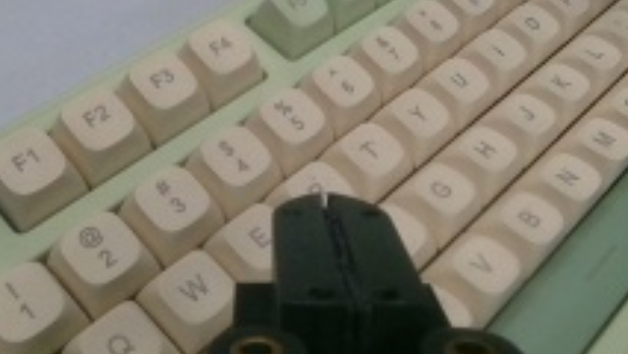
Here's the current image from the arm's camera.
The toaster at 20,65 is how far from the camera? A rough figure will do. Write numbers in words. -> toaster not found
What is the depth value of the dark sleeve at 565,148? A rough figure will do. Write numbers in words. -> not in this picture
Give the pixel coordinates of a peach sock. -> can't see any peach sock
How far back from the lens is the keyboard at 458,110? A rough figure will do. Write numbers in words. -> eighteen centimetres
